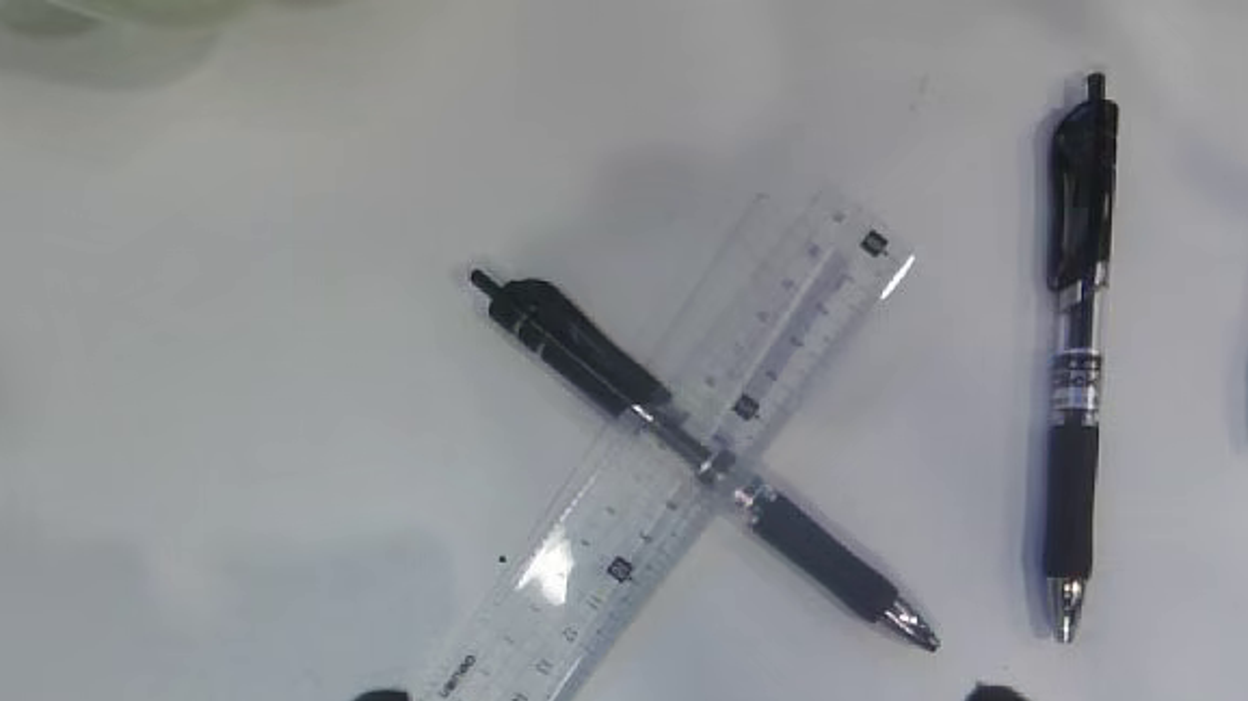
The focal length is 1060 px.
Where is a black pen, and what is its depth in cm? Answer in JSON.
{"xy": [1086, 135], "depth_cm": 27.4}
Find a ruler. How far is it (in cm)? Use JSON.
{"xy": [792, 282], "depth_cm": 26.2}
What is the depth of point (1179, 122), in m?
0.286
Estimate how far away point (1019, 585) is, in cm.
27.0
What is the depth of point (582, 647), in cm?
26.1
